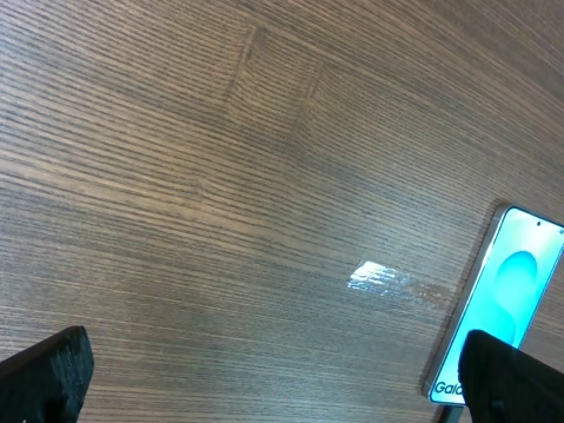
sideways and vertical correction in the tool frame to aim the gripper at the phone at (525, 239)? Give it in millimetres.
right 165, then down 57
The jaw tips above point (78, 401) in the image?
yes
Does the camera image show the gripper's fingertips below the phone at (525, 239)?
yes
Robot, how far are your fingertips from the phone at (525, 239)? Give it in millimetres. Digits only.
232
